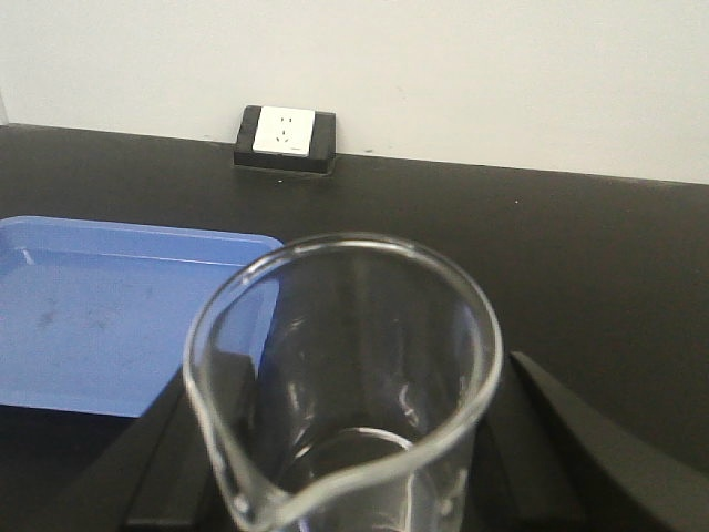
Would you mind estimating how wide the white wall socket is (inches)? 3.4 in
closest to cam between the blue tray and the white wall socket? the blue tray
